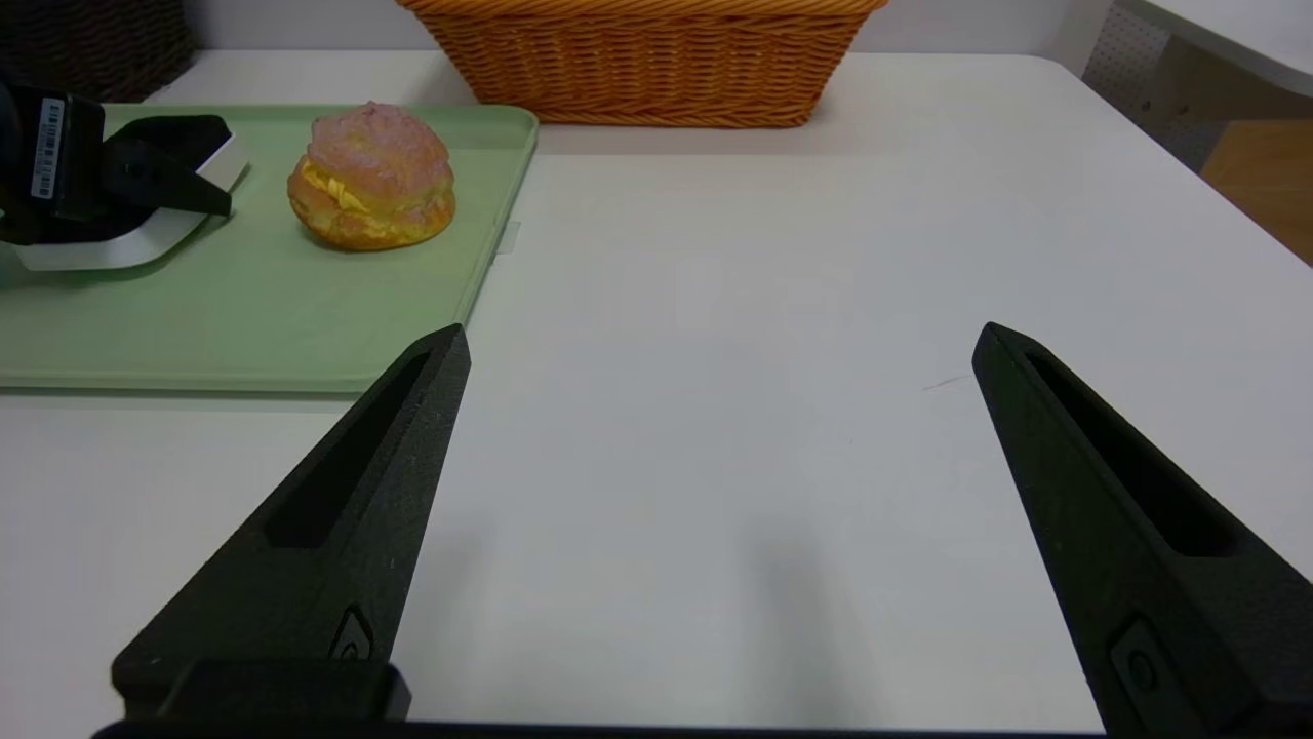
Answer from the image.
the round bun at (371, 196) - width (inches)	3
true distance the round bun at (371, 196) to the green tray at (262, 311) (inches)	3
